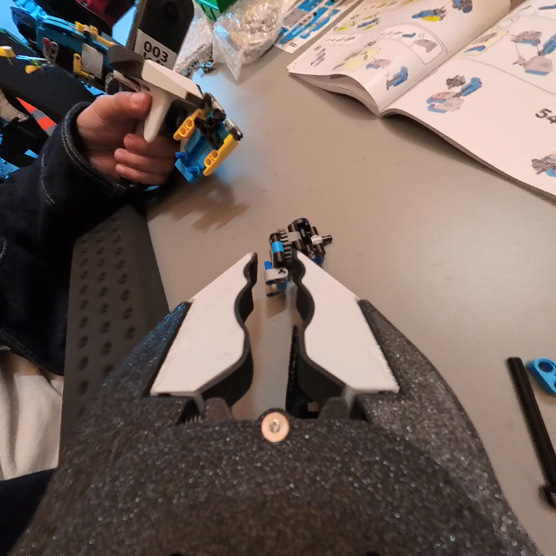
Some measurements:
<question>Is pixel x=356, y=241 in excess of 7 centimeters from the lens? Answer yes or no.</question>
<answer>yes</answer>
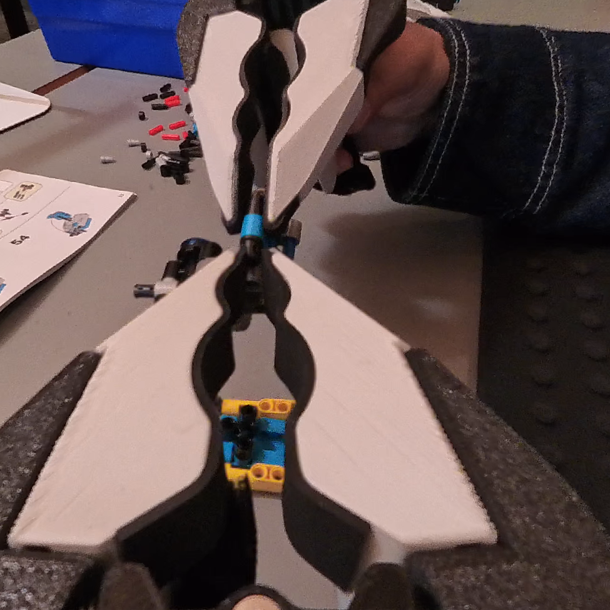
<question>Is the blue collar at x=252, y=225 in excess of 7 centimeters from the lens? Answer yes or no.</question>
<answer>yes</answer>
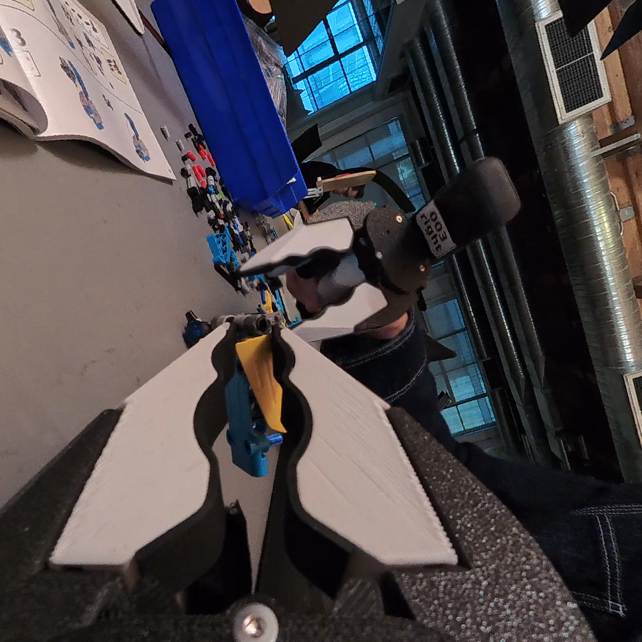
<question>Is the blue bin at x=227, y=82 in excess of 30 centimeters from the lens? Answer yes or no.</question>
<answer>yes</answer>
